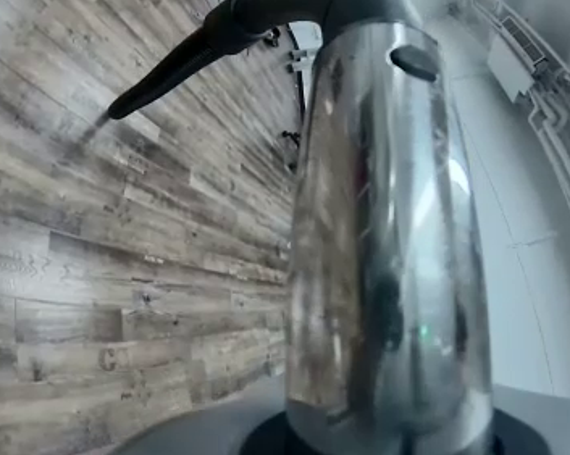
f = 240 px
- the point at <525, 355> camera range (meters): 1.41
- the point at <559, 115> z distance from camera (meters): 1.40
- distance from the point at <184, 94> to the point at <247, 315> (meters): 1.26
- camera-to-point at <493, 66> distance (meters): 2.21
- the point at <536, 383> distance from the point at <493, 66> (meters): 4.08
- estimated depth of the point at <536, 383> (meters): 1.26
